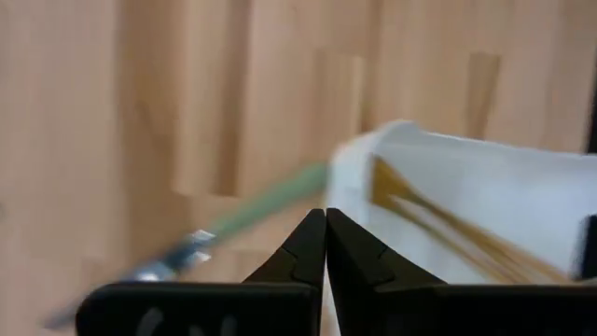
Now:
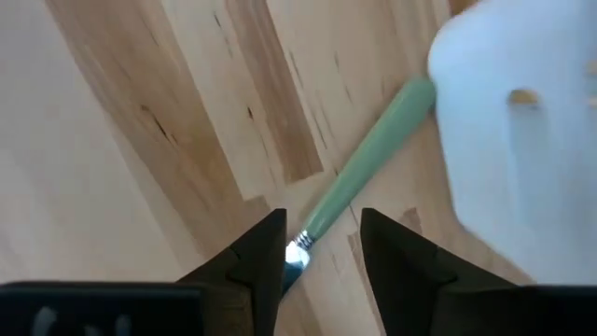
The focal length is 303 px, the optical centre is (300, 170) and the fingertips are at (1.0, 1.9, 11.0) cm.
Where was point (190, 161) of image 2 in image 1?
[155, 150]
